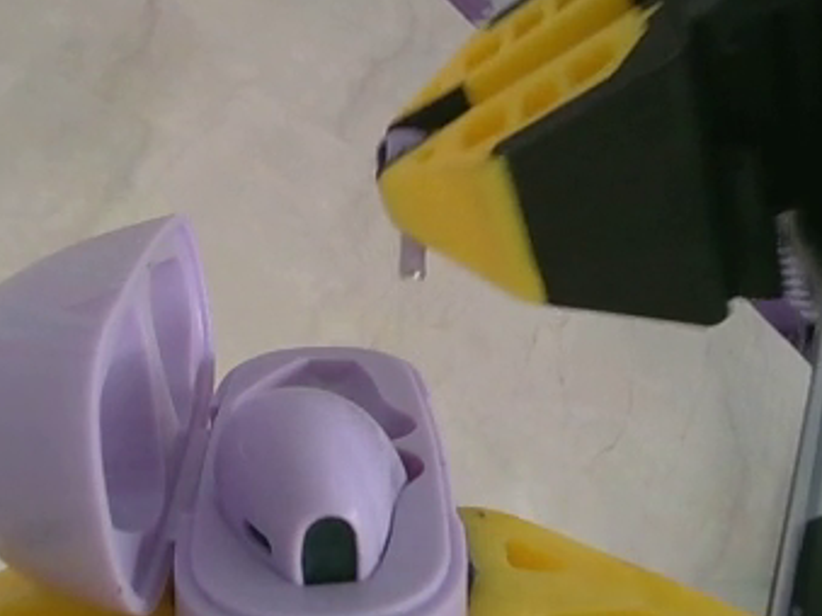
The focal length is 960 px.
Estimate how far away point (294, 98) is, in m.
0.529
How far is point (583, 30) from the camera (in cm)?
19.5
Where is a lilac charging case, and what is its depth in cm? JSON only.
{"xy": [83, 411], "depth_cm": 5.7}
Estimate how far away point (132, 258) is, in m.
0.075
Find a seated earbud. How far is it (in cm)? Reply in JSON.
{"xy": [311, 471], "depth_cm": 6.1}
